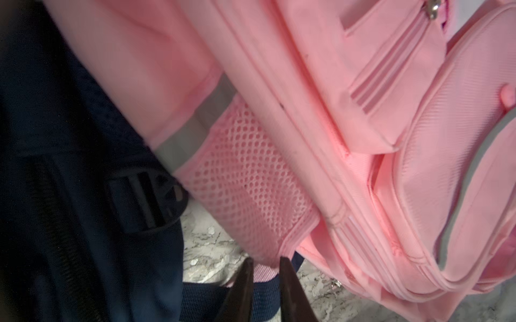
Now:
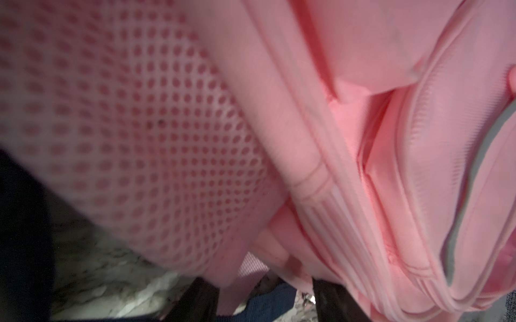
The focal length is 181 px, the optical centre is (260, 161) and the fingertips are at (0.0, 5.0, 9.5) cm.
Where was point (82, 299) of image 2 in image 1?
[185, 266]
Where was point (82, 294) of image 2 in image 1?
[185, 263]
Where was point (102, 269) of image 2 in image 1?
[195, 247]
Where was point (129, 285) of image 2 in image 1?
[210, 259]
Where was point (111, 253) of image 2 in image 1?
[200, 237]
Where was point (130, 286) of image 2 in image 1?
[211, 260]
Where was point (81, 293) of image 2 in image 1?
[184, 262]
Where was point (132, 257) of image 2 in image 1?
[212, 240]
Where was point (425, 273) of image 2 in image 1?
[420, 261]
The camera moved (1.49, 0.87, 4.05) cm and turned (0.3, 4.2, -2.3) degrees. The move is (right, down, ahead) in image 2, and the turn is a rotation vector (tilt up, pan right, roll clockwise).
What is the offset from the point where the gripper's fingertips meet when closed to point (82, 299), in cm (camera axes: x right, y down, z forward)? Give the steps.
In image 1: (185, 266)
Lens distortion: small
With the camera's turn undone = (185, 266) rotated by (-0.3, -4.2, 2.3) degrees = (164, 268)
Parallax in x = 164 - 82 = 82 px
Pixels from centre = 164 - 260 = -96 px
Depth = (focal length * move right - pixels from centre * move ahead) / parallax = (181 * 1.49 - (-96) * 4.05) / 82 = (269.69 - (-388.8)) / 82 = 658.49 / 82 = 8.0 cm
Right of the camera ≈ -8.0 cm
Down from the camera ≈ 5.8 cm
Offset = (right, down, depth) - fingertips = (-8.0, 5.8, 8.0) - (0.0, 5.0, 9.5) = (-8.0, 0.8, -1.5) cm
Between the fingers? no
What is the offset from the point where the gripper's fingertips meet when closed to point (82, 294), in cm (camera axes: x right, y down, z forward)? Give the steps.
In image 1: (185, 263)
Lens distortion: small
With the camera's turn undone = (185, 263) rotated by (-0.3, -4.2, 2.3) degrees = (164, 264)
Parallax in x = 164 - 82 = 82 px
Pixels from centre = 164 - 260 = -96 px
Depth = (focal length * move right - pixels from centre * move ahead) / parallax = (181 * 1.49 - (-96) * 4.05) / 82 = (269.69 - (-388.8)) / 82 = 658.49 / 82 = 8.0 cm
Right of the camera ≈ -8.0 cm
Down from the camera ≈ 5.6 cm
Offset = (right, down, depth) - fingertips = (-8.0, 5.6, 8.0) - (0.0, 5.0, 9.5) = (-8.0, 0.6, -1.5) cm
Between the fingers? no
